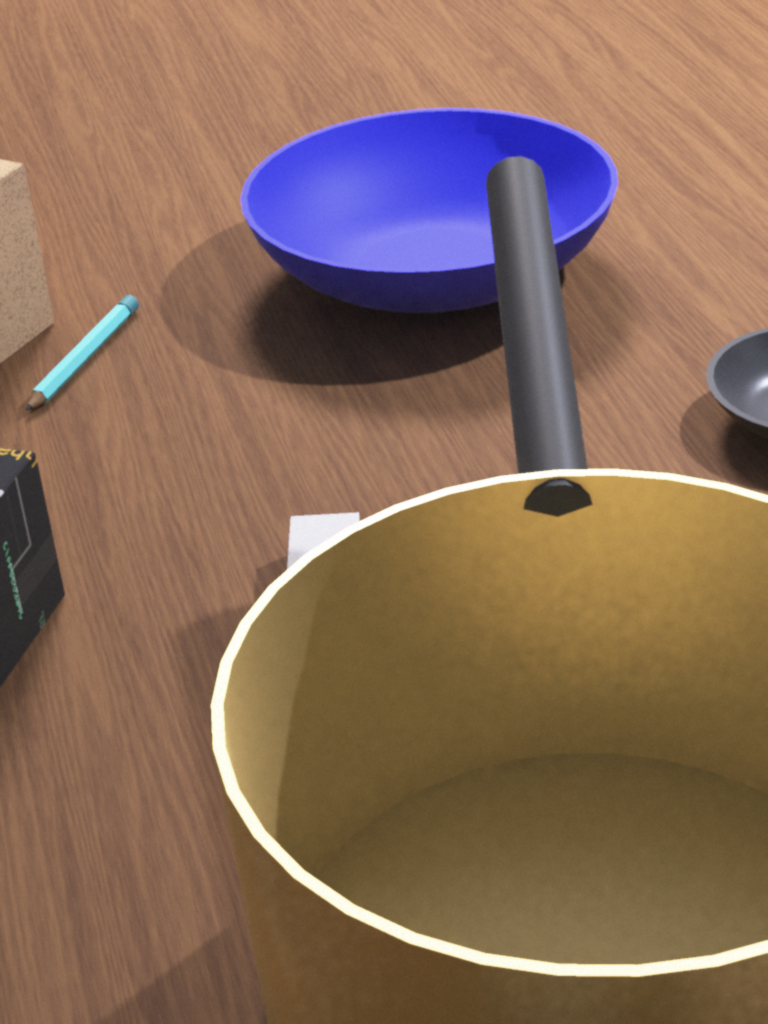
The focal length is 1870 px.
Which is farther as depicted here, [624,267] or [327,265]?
[624,267]

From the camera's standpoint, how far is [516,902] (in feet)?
1.897

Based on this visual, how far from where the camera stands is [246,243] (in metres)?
0.972

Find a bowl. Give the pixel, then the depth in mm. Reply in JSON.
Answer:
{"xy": [416, 204], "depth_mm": 975}

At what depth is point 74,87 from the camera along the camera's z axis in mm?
1165

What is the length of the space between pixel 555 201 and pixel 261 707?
1.569ft

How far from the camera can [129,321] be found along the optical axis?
0.911 m

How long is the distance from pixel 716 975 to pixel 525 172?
13.93 inches

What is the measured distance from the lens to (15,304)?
884mm

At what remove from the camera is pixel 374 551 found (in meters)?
0.563

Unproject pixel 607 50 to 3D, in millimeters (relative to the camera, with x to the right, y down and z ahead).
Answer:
(138, -285, 1155)

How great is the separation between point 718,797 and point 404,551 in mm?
137

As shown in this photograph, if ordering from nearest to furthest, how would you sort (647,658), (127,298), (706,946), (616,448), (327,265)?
(706,946) < (647,658) < (616,448) < (327,265) < (127,298)

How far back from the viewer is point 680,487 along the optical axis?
56.5cm

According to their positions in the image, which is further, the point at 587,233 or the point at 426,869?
the point at 587,233

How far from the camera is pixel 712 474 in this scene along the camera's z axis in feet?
2.523

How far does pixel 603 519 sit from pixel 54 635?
0.781 feet

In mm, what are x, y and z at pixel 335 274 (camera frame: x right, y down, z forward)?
(-22, -108, 848)
